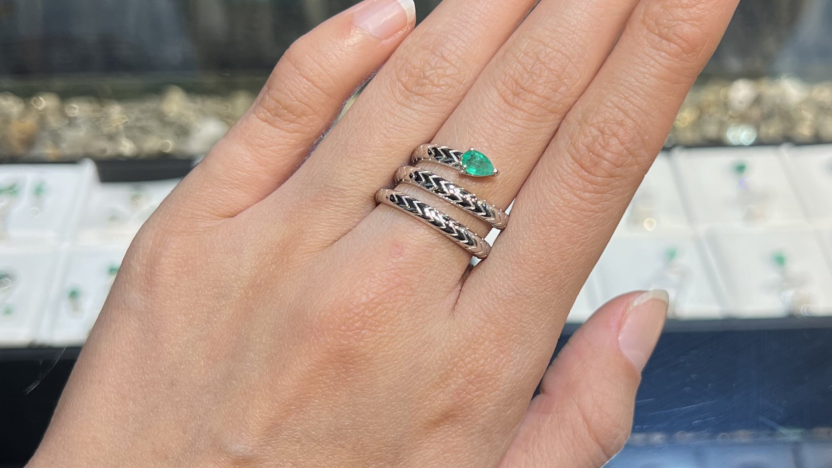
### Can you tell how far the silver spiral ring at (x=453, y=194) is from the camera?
19.6 cm or so.

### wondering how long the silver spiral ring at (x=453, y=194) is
Somewhere around 2.0 cm.

